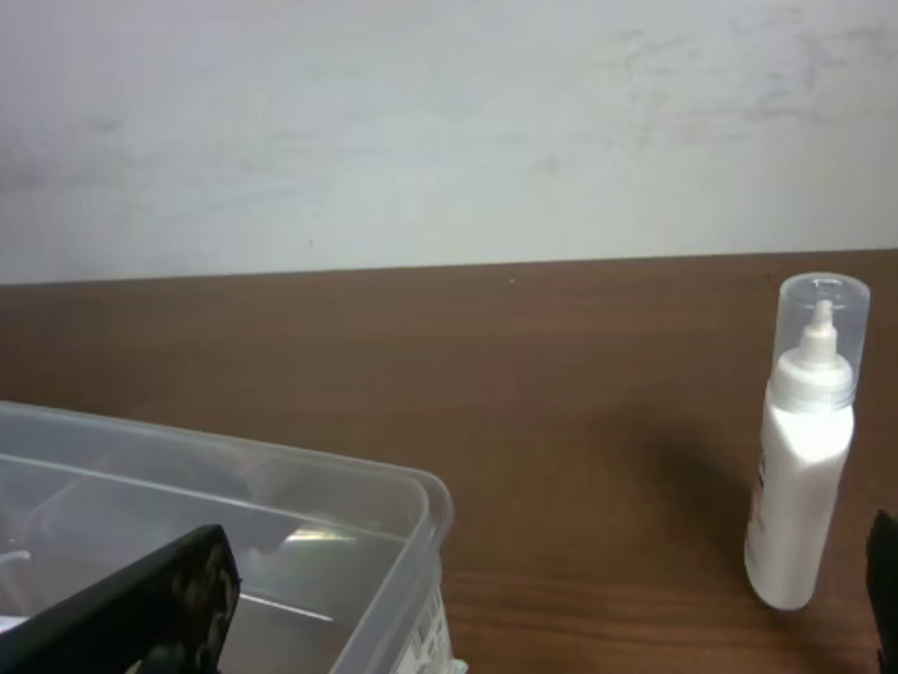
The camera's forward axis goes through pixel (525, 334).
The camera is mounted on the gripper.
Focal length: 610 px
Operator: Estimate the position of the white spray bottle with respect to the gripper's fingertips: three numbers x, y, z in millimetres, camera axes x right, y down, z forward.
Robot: (103, 0, 126)
